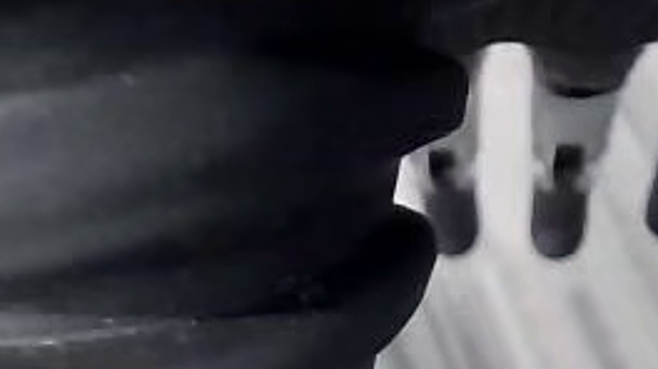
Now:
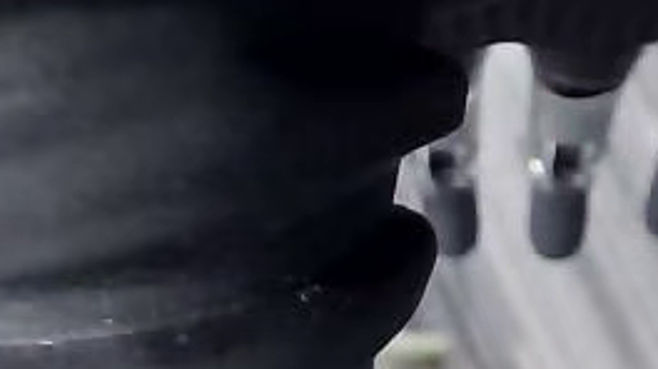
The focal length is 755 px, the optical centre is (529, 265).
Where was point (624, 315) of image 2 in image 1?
out of view
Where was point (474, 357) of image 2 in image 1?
out of view
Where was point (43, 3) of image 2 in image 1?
on the gripper
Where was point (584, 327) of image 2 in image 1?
out of view
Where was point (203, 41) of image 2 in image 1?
on the gripper
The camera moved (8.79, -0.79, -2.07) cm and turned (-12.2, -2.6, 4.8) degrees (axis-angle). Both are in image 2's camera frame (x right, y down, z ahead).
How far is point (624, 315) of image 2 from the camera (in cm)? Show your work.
Match in image 1: out of view, so can't triangulate
Depth ≈ 68.3 cm
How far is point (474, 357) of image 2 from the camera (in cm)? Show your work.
Match in image 1: out of view, so can't triangulate
Depth ≈ 78.2 cm
